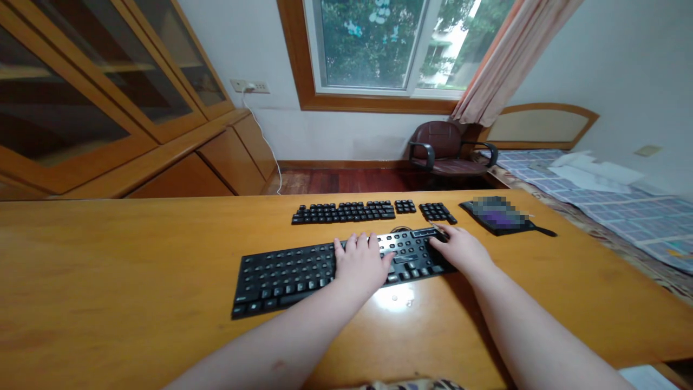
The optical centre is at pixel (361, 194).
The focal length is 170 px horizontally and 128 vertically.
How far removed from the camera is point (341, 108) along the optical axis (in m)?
1.41

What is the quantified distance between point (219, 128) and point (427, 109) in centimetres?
153.1

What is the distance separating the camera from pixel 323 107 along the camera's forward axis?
1.38m

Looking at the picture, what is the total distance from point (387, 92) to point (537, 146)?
63.06 inches

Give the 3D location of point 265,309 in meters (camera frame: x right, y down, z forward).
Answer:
(-0.157, 0.251, 0.278)

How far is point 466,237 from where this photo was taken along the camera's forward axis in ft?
1.11

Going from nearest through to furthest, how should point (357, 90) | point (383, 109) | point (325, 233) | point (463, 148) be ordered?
point (325, 233) → point (357, 90) → point (383, 109) → point (463, 148)

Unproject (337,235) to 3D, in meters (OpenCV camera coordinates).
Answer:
(-0.058, 0.136, 0.426)

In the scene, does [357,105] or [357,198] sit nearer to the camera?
[357,198]

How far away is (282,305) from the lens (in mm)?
281

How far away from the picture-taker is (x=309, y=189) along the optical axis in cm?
161.1

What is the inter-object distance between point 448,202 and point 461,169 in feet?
3.04

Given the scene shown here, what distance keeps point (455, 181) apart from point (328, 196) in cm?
172.6

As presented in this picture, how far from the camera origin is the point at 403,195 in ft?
1.83

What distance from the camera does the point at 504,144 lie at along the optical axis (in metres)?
1.61

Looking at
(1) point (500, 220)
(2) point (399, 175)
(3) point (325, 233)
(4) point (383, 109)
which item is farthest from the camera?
(2) point (399, 175)

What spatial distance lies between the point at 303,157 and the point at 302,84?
2.947 feet

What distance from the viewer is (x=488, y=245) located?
1.372ft

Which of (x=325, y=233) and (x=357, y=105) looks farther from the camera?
(x=357, y=105)

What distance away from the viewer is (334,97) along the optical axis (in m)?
1.33

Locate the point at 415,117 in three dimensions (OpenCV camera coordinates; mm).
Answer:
(494, -923, 1518)

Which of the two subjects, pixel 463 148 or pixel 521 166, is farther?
pixel 463 148

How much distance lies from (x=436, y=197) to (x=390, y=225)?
214 millimetres
